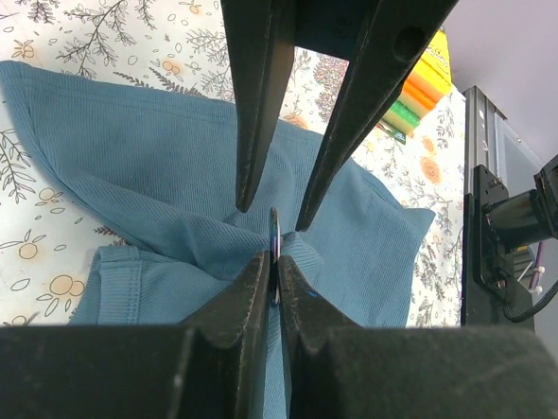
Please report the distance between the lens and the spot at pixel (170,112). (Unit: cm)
27.1 cm.
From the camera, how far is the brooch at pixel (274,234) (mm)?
151 mm.
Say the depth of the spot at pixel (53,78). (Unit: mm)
230 mm.
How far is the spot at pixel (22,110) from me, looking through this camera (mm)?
212 mm.
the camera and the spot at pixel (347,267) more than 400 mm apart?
No.
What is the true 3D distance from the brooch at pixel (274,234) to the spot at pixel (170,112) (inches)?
6.5 in.
